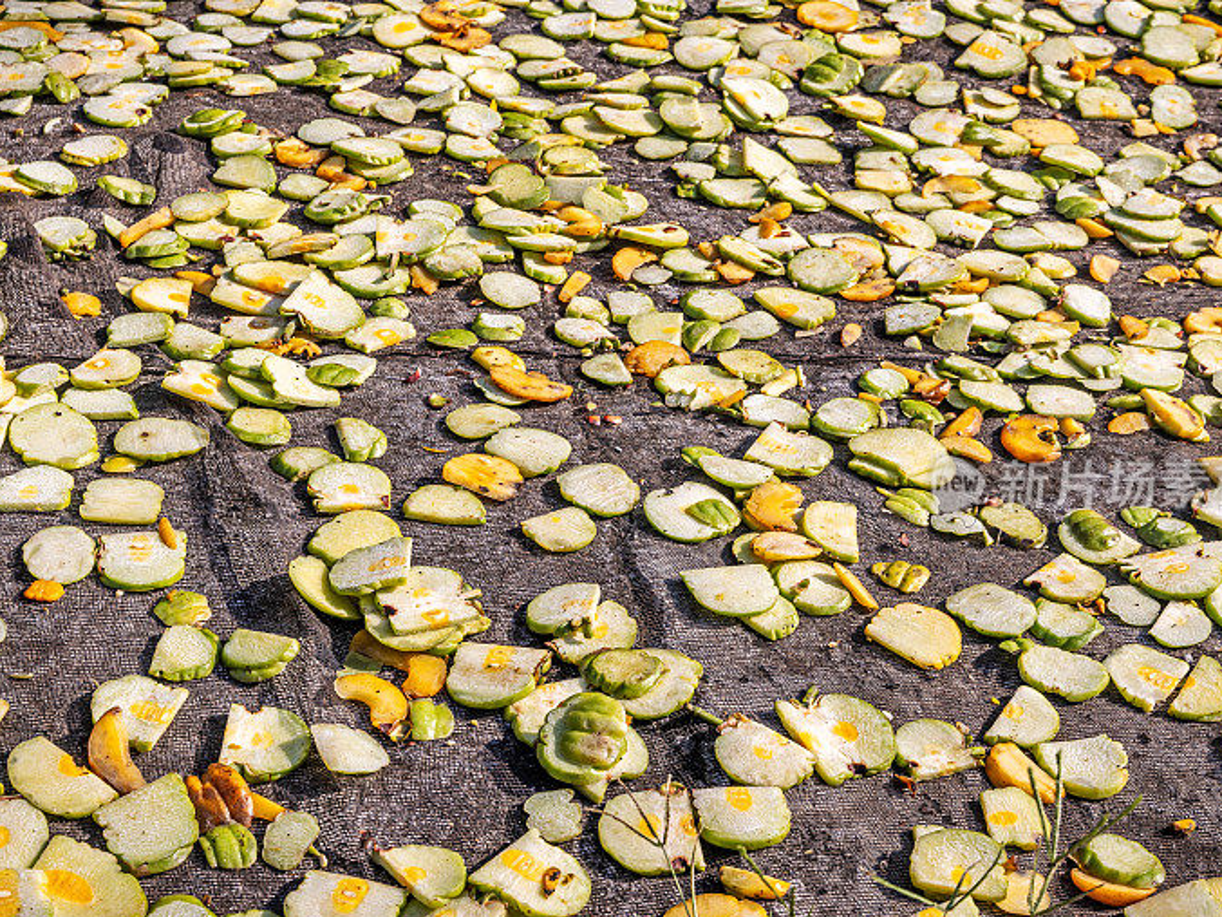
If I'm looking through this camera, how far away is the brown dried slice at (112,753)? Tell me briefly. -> The brown dried slice at (112,753) sits about 1.157 metres away.
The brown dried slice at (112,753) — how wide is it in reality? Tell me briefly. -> Around 0.030 metres across.
